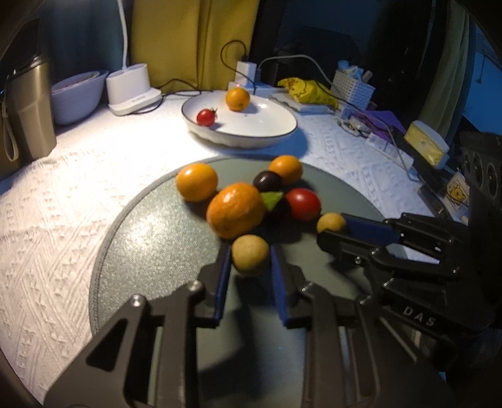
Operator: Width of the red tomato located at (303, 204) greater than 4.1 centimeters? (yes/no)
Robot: no
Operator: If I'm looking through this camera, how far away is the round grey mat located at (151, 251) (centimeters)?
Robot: 13.1 centimeters
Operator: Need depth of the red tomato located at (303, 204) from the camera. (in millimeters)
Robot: 160 millimeters
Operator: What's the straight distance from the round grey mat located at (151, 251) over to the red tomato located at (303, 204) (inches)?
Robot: 5.1 inches
